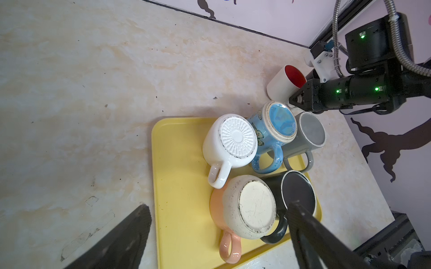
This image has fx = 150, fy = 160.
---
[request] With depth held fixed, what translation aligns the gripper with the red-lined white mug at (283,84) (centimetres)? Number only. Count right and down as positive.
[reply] (18.8, -0.1)
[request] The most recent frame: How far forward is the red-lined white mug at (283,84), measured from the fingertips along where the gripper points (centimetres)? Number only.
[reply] 36.3
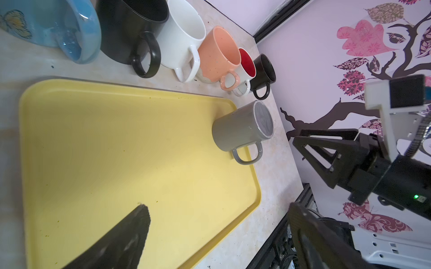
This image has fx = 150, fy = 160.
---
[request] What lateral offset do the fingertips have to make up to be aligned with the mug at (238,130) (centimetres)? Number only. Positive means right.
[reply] 4.3
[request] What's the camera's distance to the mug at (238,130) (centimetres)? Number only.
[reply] 29.7
